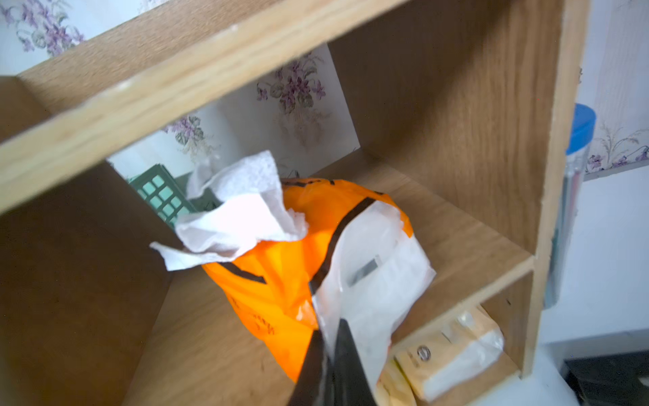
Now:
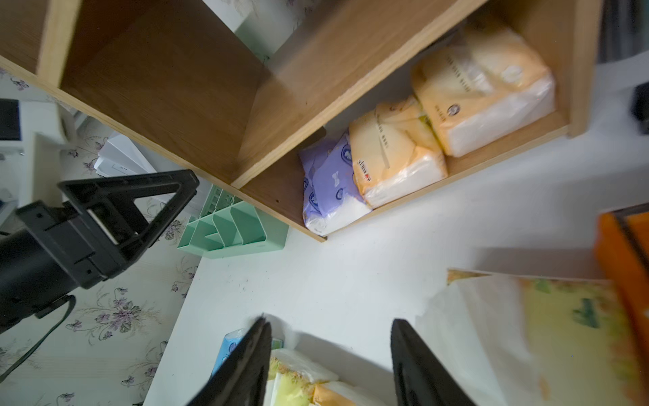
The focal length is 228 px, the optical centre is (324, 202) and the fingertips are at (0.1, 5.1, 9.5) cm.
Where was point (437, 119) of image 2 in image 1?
[410, 365]
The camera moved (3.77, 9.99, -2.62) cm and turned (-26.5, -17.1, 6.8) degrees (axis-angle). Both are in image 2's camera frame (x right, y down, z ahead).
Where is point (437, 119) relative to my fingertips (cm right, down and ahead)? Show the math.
Match in image 1: (410, 365)
Lens distortion: small, but non-square pixels can throw off triangulation
Estimated depth ≈ 22.9 cm
Right of the camera ≈ 11.4 cm
Down from the camera ≈ -7.8 cm
From the fingertips = (right, down, depth) - fingertips = (11.4, -7.8, 22.9) - (0.1, 5.1, 9.5) = (11.3, -12.9, 13.4) cm
Between the fingers? no
